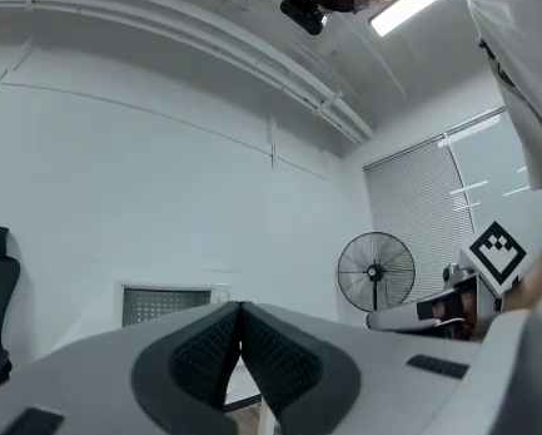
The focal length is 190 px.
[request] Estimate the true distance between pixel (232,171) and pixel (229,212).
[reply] Roughly 0.35 metres.
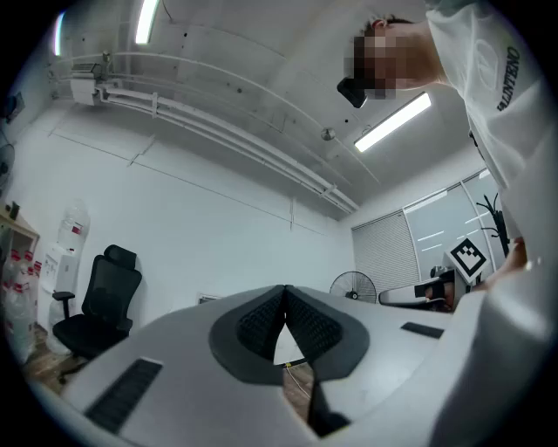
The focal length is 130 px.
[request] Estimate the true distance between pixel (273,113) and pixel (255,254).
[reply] Roughly 2.46 metres.
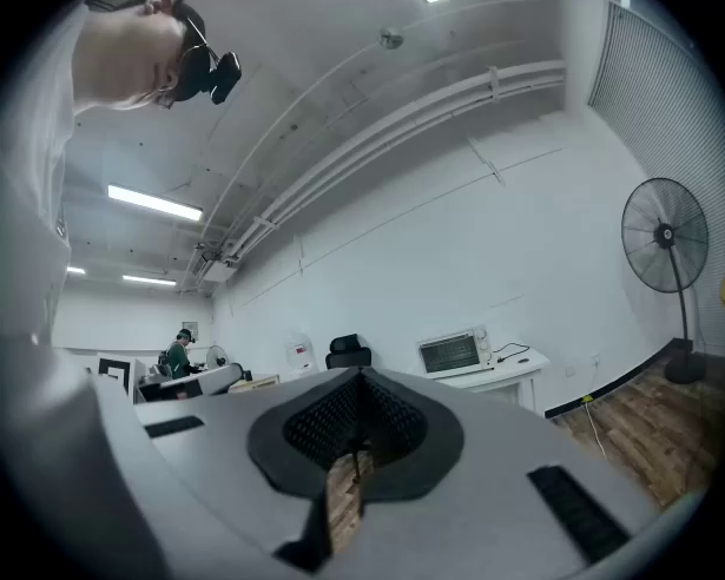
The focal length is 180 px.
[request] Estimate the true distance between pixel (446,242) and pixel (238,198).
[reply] Roughly 3.21 metres.
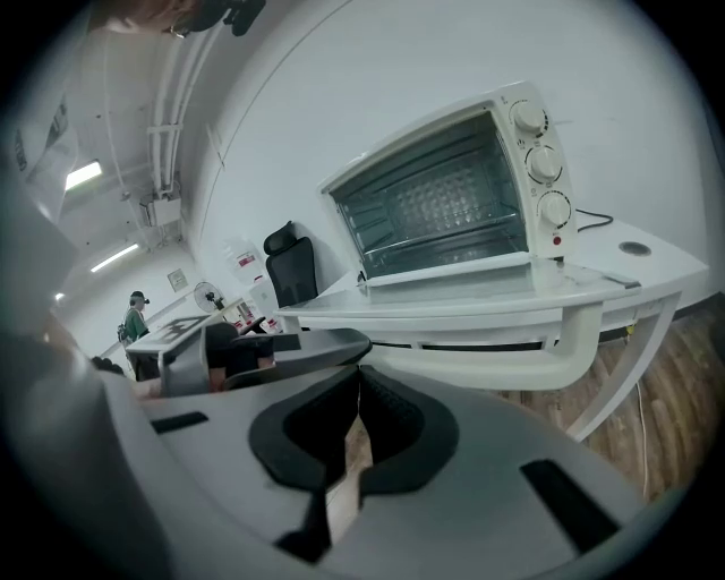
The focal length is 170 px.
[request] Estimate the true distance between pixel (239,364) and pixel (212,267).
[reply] Roughly 4.11 metres.
